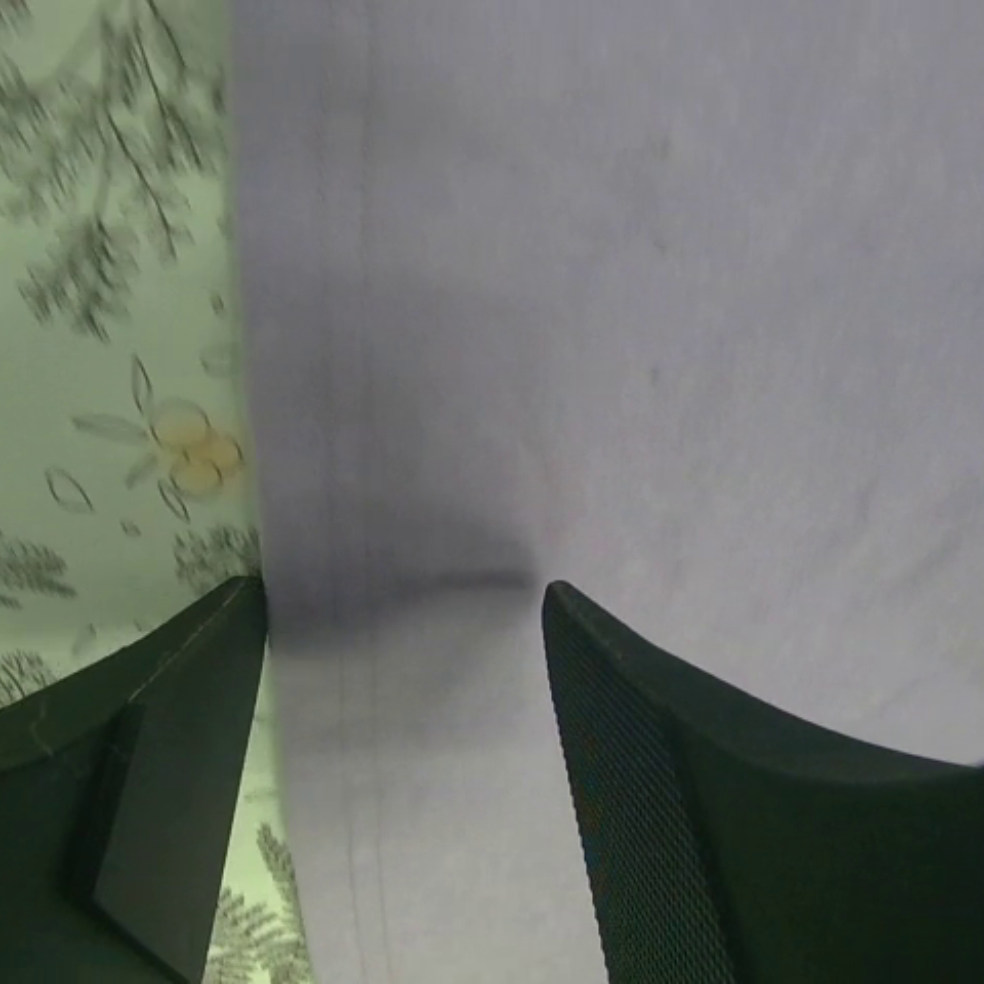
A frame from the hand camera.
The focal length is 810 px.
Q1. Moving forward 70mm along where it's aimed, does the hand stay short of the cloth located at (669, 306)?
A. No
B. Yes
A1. A. No

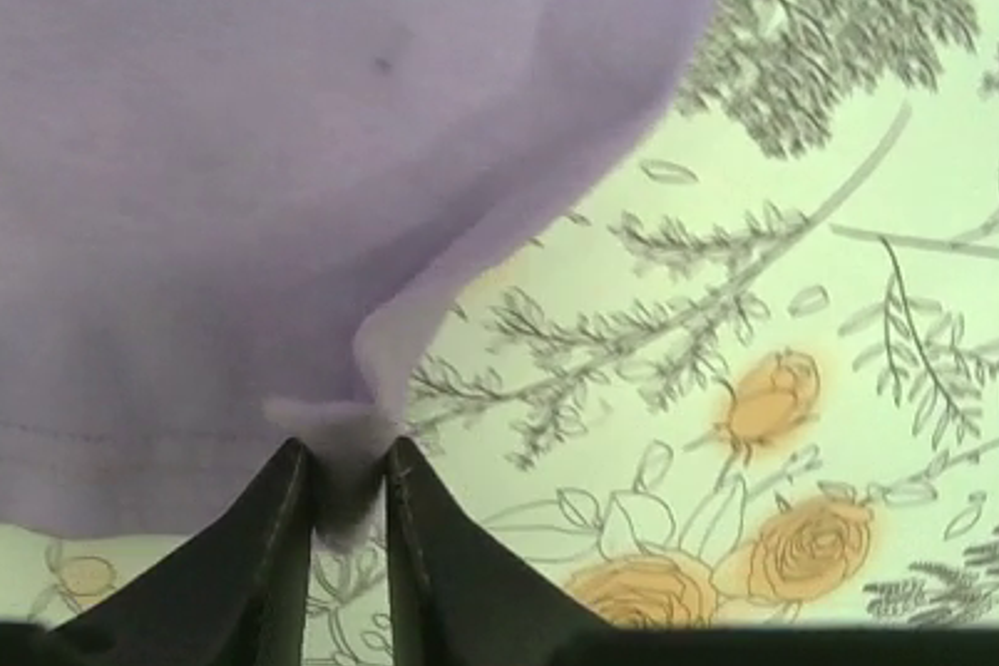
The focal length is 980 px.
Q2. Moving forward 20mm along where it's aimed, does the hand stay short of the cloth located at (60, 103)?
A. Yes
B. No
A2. A. Yes

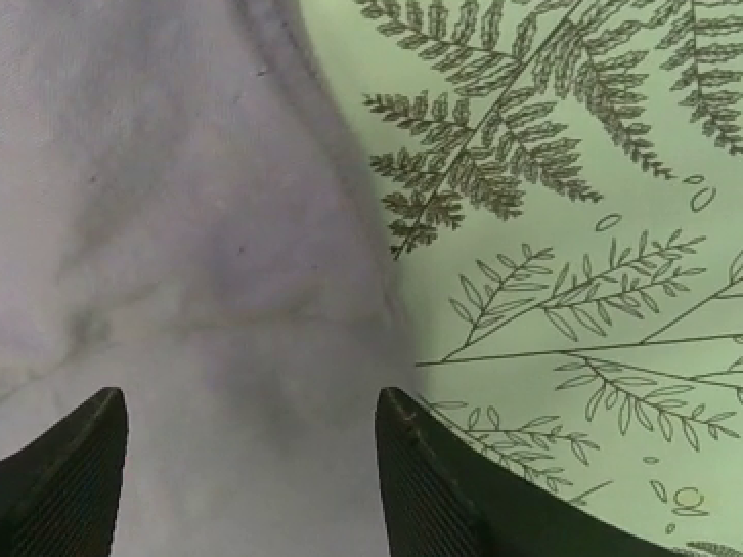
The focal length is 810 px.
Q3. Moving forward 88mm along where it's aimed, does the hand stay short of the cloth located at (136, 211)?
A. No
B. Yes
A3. A. No

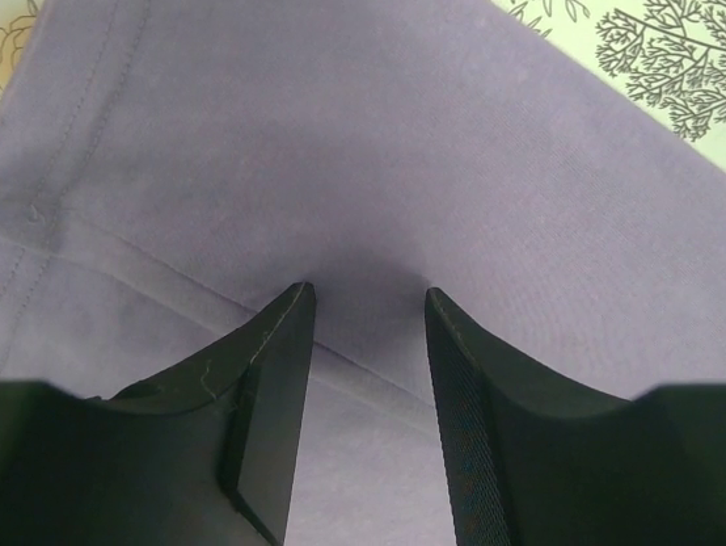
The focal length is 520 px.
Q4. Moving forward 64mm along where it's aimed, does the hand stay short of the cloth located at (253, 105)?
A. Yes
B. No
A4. B. No

